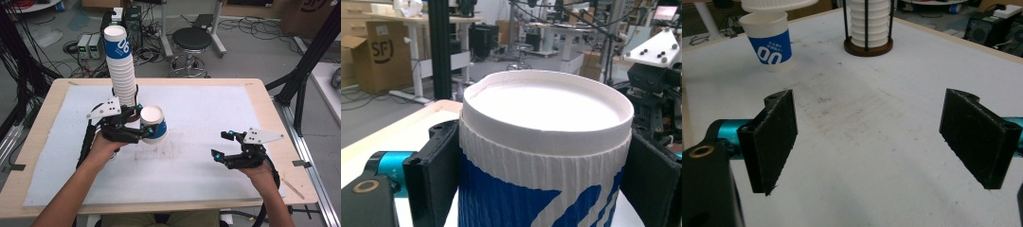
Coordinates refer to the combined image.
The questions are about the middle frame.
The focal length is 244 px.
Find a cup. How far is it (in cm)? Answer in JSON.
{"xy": [546, 189], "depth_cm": 7.2}
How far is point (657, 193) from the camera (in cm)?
7.7
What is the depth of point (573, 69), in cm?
288.3
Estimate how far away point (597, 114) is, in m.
0.084
